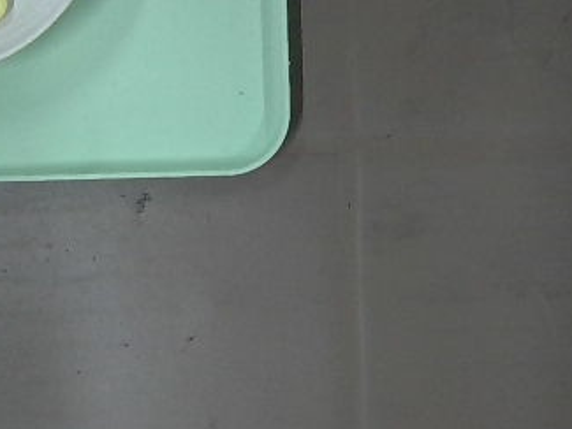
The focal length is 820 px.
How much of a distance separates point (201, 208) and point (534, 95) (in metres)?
0.197

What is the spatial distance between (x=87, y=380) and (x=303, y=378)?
12.2 cm

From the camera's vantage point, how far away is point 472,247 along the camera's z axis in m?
0.460

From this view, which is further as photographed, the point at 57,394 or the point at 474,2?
the point at 57,394

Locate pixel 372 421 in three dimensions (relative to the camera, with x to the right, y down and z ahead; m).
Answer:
(0.050, 0.118, 0.473)

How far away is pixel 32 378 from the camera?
0.473 m

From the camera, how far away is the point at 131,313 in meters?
0.468

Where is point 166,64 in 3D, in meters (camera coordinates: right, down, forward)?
(-0.066, -0.083, 0.452)

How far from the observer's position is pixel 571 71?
1.466 feet

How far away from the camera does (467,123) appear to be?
45.2 centimetres

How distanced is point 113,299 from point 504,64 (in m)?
0.256

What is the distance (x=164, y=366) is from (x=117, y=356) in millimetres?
27

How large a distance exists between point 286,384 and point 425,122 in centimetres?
16.8

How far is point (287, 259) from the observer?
463mm

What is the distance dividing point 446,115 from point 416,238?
0.234 feet

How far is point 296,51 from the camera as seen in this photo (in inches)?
17.70

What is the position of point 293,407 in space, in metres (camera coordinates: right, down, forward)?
(0.004, 0.110, 0.473)

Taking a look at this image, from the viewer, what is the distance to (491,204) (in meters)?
0.457

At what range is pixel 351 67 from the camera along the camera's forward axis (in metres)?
0.450
